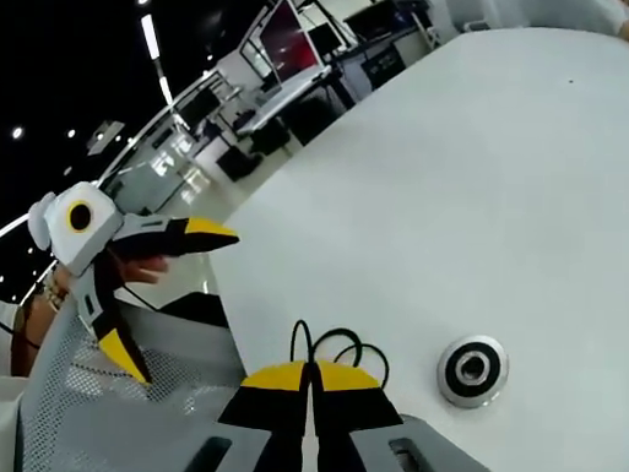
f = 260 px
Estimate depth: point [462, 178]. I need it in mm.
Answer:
Approximately 225 millimetres.
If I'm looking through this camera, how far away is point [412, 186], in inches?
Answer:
The camera is 10.3 inches from point [412, 186].
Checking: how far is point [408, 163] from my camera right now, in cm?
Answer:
The depth is 29.3 centimetres.
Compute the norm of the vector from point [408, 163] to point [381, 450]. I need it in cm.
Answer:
~30.1 centimetres
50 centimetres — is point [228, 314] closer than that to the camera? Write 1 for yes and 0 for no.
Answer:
1
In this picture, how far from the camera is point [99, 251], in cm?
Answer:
18.0 centimetres or so.
